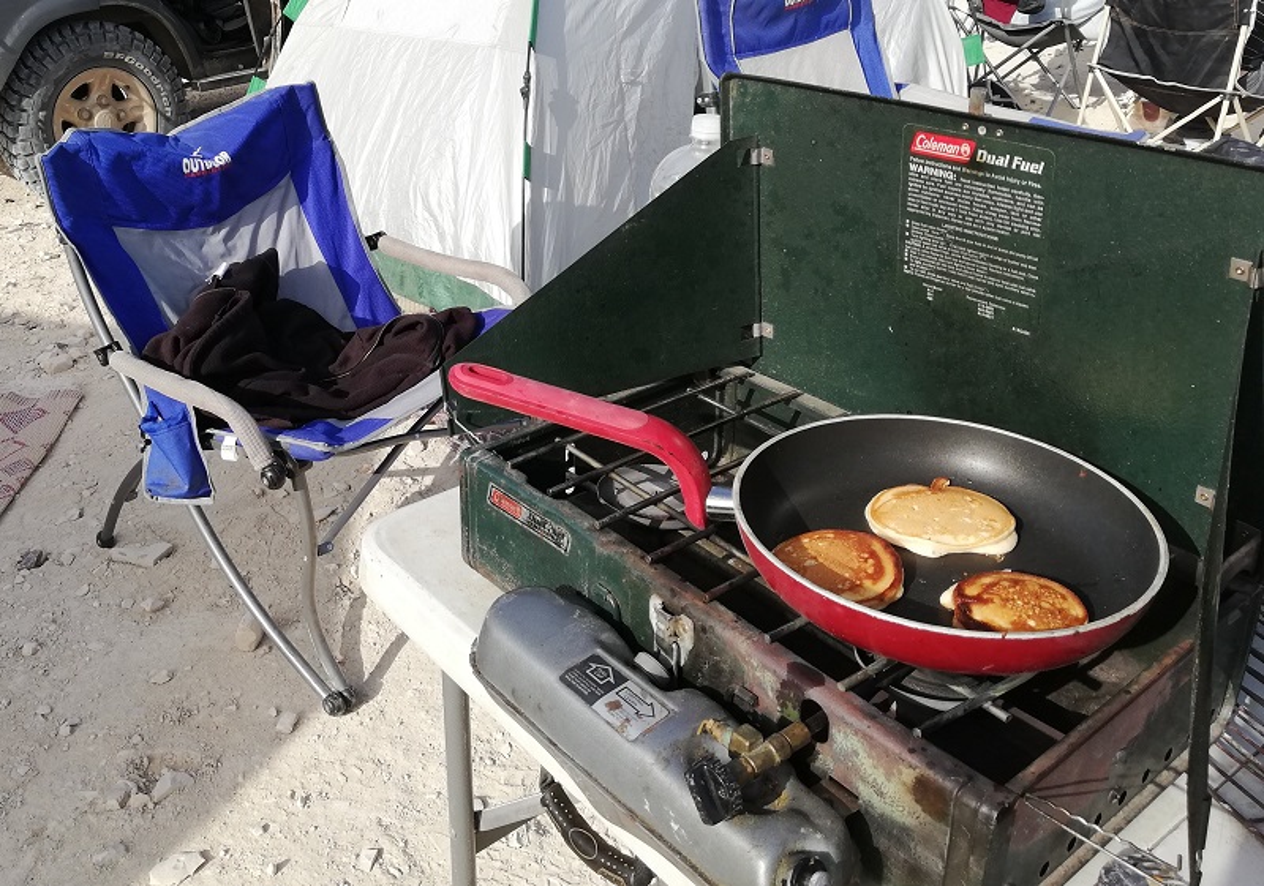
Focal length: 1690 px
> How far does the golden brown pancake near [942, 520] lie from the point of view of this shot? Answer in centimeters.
113.7 centimeters
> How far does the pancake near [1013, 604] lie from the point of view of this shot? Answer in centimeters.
107.8 centimeters
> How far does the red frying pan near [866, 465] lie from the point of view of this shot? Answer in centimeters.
121.0 centimeters
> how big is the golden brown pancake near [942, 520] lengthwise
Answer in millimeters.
102 millimeters
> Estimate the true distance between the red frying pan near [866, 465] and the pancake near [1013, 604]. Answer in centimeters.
17.5 centimeters
